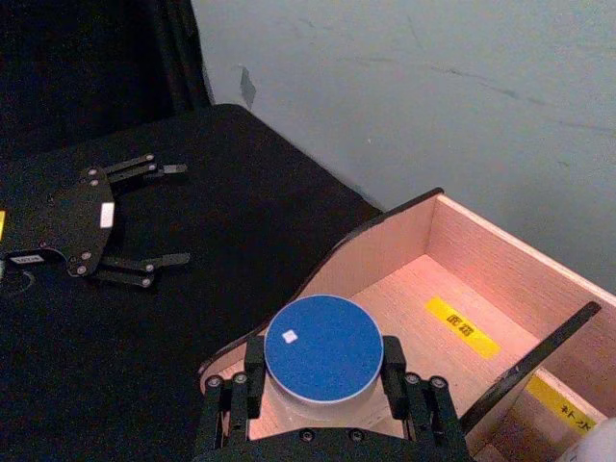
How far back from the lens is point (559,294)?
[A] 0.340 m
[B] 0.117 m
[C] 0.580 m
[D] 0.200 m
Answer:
[D]
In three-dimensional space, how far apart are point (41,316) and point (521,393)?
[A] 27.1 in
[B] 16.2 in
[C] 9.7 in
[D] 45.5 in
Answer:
[B]
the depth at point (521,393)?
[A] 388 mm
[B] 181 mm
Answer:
[B]
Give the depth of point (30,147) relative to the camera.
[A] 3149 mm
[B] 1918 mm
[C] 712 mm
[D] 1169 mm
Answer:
[C]
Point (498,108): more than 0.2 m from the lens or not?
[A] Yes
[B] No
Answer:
[A]
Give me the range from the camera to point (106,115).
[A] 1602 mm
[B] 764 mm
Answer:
[B]
